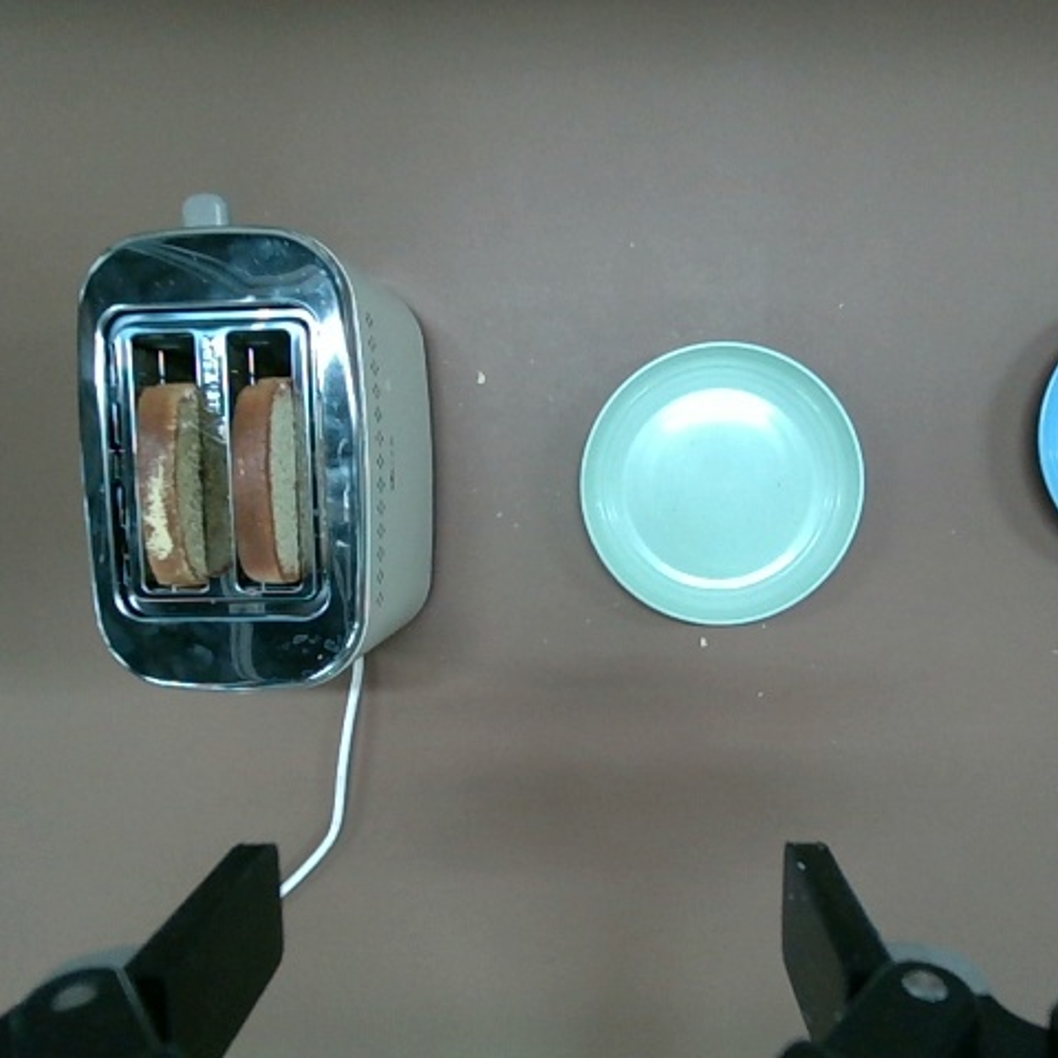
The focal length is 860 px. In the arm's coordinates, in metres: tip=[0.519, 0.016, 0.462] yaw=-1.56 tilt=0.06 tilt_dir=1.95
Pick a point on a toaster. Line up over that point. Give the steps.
Toaster: pixel (212, 307)
Spot straight below the gripper: (613, 556)
Offset right in the image ~ -0.200 m
Offset up in the image ~ 0.155 m
Image right, in the arm's axes = (cos(yaw), sin(yaw)) = (cos(-1.56), sin(-1.56)) = (0.011, -1.000)
Image up, in the arm's axes = (-sin(yaw), cos(yaw)) = (1.000, 0.011)
Move = offset right * image right + offset up * image up = -0.200 * (0.011, -1.000) + 0.155 * (1.000, 0.011) = (0.153, 0.202) m
Goal = tip + move = (0.519, 0.016) + (0.153, 0.202) = (0.672, 0.218) m
Length of the move = sqrt(0.153**2 + 0.202**2) = 0.253 m
Lined up before the move (within 0.02 m)? 0.253 >= 0.02, so no
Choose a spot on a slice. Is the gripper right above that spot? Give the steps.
Slice: pixel (265, 413)
Spot straight below the gripper: (613, 556)
Offset right in the image ~ -0.163 m
Offset up in the image ~ 0.099 m
Image right, in the arm's axes = (cos(yaw), sin(yaw)) = (cos(-1.56), sin(-1.56)) = (0.011, -1.000)
Image up, in the arm's axes = (-sin(yaw), cos(yaw)) = (1.000, 0.011)
Move = offset right * image right + offset up * image up = -0.163 * (0.011, -1.000) + 0.099 * (1.000, 0.011) = (0.097, 0.164) m
Goal = tip + move = (0.519, 0.016) + (0.097, 0.164) = (0.616, 0.180) m
Length of the move = sqrt(0.097**2 + 0.164**2) = 0.191 m
Lined up (within 0.02 m)? 0.191 >= 0.02, so no
